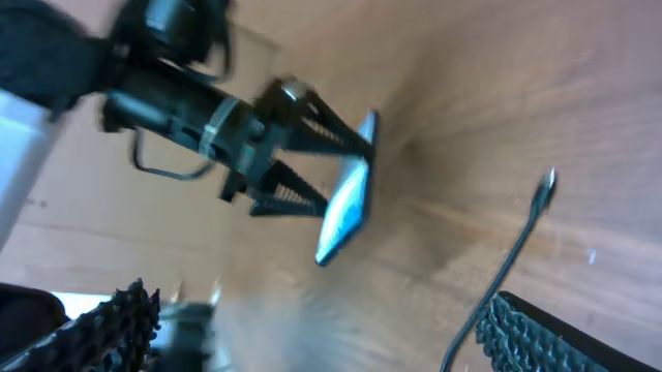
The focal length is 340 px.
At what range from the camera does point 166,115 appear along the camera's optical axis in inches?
10.18

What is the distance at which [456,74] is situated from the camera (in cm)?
36.9

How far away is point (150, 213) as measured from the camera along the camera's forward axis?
2.533 ft

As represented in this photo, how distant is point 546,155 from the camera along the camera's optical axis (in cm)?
26.6

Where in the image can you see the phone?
(347, 202)

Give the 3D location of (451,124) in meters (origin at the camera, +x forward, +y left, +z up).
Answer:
(0.357, -0.132, 0.064)

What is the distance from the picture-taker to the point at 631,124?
0.225 metres

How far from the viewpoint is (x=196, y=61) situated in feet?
0.869

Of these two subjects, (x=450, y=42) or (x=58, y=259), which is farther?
(x=58, y=259)

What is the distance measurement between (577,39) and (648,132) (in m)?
0.098

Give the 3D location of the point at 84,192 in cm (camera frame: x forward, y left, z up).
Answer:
(69.6, 51.0, -1.7)

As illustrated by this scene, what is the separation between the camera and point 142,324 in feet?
0.283

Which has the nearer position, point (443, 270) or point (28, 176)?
point (28, 176)

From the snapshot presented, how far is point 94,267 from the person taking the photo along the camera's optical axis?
0.725 m

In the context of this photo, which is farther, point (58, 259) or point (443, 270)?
point (58, 259)

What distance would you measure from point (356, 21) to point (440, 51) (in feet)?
0.855

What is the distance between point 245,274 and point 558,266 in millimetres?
636

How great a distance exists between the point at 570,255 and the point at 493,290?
0.064m
